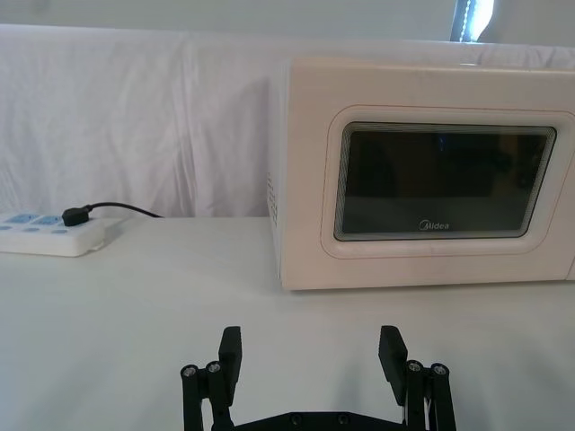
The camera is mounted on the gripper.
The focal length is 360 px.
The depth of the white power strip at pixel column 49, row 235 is 0.465 metres.
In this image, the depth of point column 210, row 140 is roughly 0.642 metres.
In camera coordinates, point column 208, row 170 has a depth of 0.660 metres.
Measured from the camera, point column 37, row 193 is 0.636 metres away.
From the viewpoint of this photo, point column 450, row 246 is 0.400 metres away.
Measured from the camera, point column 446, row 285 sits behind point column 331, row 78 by 0.131 metres.
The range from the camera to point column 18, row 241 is 0.471 metres.
